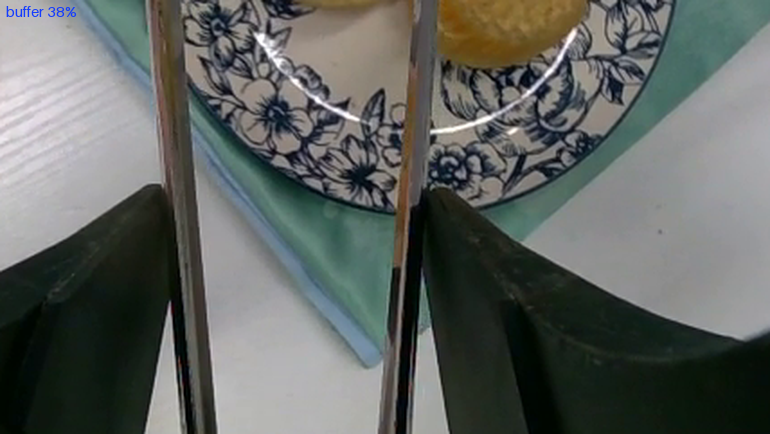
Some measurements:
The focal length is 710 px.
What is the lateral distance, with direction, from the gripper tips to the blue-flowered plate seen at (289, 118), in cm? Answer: left: 0.8
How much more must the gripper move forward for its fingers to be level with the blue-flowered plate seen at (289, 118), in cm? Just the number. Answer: 8.5
